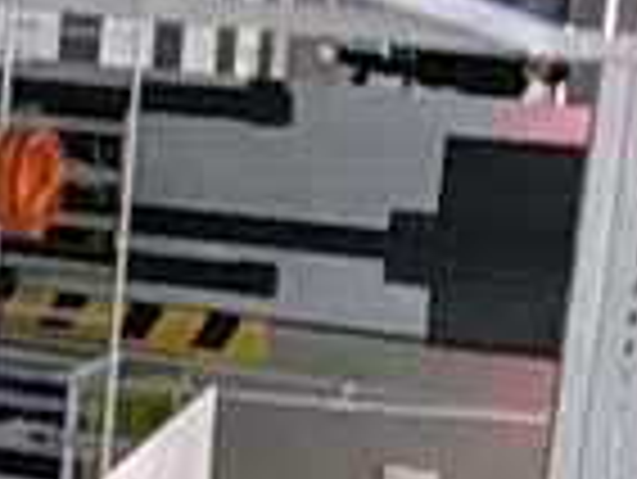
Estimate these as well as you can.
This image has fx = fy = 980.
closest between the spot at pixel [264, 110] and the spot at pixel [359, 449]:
the spot at pixel [264, 110]
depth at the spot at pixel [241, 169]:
2.28m
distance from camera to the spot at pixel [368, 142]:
2.23m
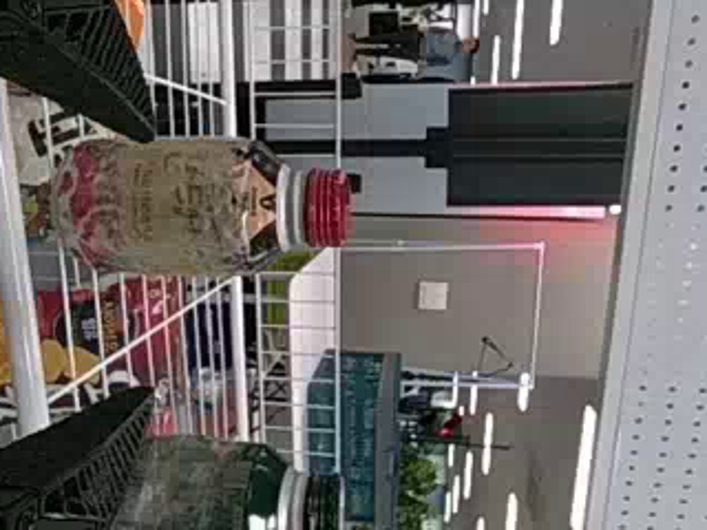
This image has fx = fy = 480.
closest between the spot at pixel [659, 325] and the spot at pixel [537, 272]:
the spot at pixel [659, 325]
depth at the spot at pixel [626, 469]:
0.45m
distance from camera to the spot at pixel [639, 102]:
0.38m
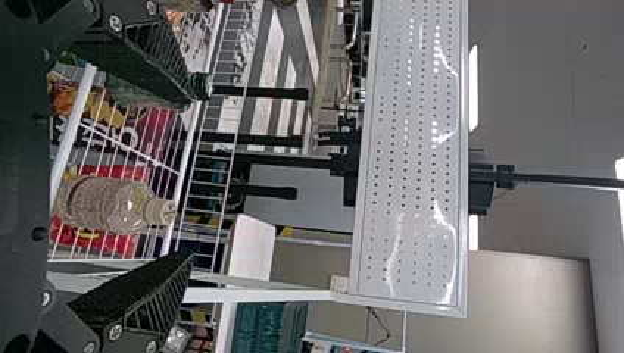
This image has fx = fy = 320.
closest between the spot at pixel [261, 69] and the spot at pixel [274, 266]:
the spot at pixel [274, 266]
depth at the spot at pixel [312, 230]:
2.28m
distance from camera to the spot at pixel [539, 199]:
2.57m
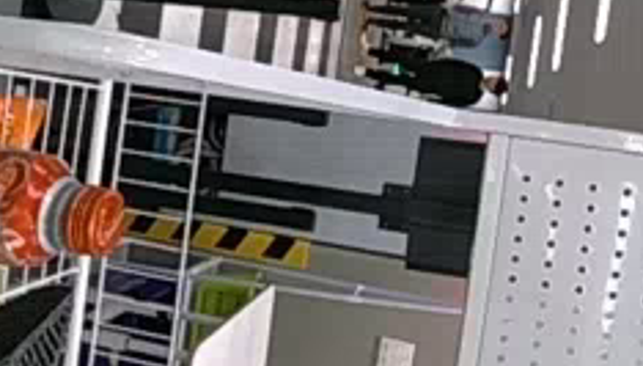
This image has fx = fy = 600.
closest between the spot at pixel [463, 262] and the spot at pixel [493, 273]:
the spot at pixel [493, 273]
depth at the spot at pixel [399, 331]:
2.19m
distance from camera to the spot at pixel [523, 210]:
0.47m
